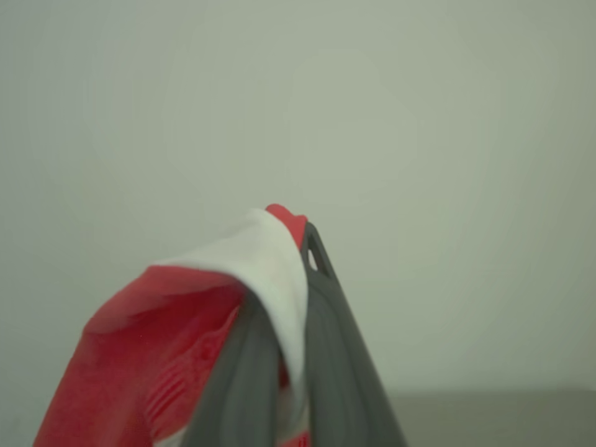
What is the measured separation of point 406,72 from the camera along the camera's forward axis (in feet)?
1.45

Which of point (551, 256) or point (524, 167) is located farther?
point (551, 256)

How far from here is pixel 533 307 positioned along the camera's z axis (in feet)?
2.07

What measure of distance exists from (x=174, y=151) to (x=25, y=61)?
0.21 meters

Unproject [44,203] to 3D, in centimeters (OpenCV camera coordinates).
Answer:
(-35.4, -2.7, 40.1)

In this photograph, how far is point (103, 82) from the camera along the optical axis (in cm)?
37.3

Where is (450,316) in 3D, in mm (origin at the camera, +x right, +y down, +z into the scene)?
(285, 174, 591)

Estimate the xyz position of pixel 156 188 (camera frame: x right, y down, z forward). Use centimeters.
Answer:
(-20.2, -5.0, 42.6)

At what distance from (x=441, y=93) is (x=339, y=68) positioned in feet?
0.52

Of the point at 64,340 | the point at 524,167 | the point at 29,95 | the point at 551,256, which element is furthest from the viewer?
the point at 551,256

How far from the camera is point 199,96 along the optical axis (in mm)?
401

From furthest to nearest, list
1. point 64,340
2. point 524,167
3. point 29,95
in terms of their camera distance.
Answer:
point 524,167 → point 64,340 → point 29,95

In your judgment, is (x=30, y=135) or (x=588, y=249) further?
(x=588, y=249)

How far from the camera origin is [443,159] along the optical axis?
19.42 inches

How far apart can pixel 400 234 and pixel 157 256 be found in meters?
0.39

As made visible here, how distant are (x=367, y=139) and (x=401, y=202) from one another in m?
0.12

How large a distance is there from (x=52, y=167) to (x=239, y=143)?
25.7 centimetres

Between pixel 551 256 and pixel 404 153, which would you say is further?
pixel 551 256

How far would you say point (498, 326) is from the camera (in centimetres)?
62.7

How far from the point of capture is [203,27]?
0.38 metres

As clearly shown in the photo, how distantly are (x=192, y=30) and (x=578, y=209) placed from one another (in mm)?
707

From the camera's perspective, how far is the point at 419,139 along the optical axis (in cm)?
47.6

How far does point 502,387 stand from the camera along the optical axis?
0.66m
